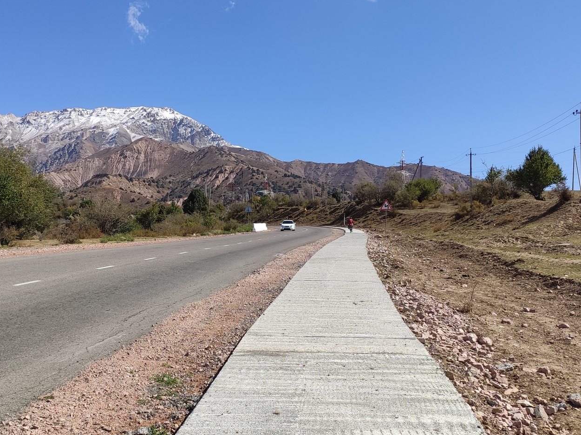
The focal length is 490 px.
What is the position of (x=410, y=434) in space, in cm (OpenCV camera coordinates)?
(76, 139, 320)

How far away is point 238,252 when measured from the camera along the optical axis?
21.4 m

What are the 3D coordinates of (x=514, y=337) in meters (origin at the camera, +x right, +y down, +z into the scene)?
(3.03, 1.63, 6.87)

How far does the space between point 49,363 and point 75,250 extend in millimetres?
17846

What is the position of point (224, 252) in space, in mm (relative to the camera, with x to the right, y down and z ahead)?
(-2816, 1508, 20694)

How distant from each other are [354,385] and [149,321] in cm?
393

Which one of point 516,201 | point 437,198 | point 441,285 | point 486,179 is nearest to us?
point 441,285

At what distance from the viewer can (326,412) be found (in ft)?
11.3

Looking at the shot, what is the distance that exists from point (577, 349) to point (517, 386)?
7.47 ft

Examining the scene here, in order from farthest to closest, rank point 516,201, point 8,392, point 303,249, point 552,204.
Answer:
point 516,201 → point 552,204 → point 303,249 → point 8,392

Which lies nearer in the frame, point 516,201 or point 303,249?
point 303,249

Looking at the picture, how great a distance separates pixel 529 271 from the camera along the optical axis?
1401 cm

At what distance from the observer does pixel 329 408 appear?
139 inches

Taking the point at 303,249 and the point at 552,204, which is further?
the point at 552,204

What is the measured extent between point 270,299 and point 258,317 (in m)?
1.95

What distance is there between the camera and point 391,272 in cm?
1356

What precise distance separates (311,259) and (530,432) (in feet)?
40.5

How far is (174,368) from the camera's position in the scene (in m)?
4.77

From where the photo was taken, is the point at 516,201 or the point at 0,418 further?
the point at 516,201

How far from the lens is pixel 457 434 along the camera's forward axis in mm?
3217

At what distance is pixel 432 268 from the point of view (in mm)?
16197

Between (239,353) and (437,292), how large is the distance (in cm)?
678

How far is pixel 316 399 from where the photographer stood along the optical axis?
145 inches
